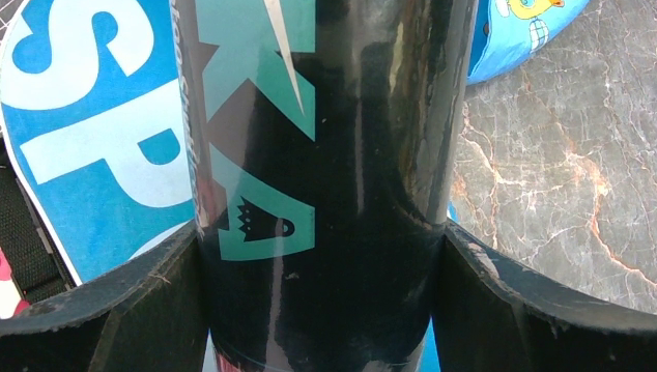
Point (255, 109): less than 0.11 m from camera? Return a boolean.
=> True
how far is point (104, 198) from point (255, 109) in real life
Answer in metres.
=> My estimate is 0.216 m.
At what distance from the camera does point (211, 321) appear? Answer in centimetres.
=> Depth: 12.0 cm.
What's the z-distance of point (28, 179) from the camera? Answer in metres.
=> The depth is 0.251 m.
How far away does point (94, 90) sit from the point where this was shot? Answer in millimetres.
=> Point (94, 90) sits about 277 mm away.
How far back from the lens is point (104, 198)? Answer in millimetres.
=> Estimated at 260 mm.
